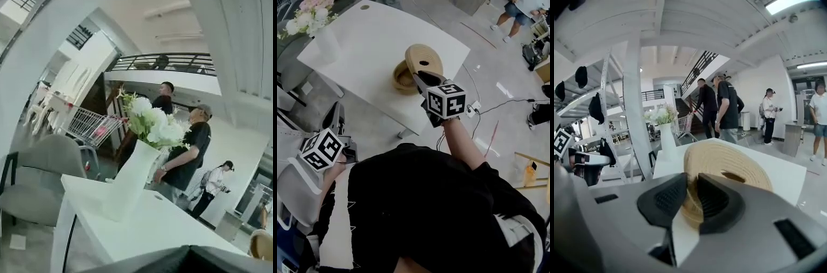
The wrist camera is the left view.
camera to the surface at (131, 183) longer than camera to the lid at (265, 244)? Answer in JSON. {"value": true}
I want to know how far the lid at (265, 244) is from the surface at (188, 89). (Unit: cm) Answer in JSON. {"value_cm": 333.2}
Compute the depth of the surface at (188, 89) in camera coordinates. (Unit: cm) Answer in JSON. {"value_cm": 308.0}
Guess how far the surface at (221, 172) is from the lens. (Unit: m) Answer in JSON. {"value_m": 2.724}
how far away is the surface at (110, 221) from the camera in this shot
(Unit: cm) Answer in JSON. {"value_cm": 34.9}
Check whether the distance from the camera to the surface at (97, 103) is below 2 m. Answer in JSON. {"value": false}
